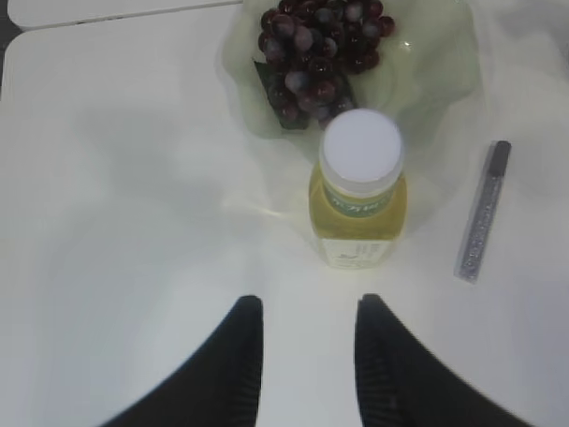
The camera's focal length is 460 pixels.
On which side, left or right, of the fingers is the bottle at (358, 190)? right
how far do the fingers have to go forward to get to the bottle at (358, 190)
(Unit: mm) 108
